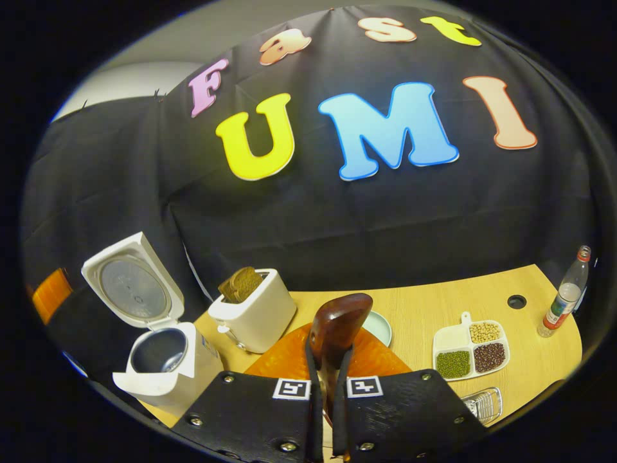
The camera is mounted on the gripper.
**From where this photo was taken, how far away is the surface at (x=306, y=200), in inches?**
25.3 in

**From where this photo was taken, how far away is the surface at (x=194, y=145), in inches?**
26.9 in

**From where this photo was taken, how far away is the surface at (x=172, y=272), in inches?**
32.3 in

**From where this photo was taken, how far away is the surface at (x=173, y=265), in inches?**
32.3 in

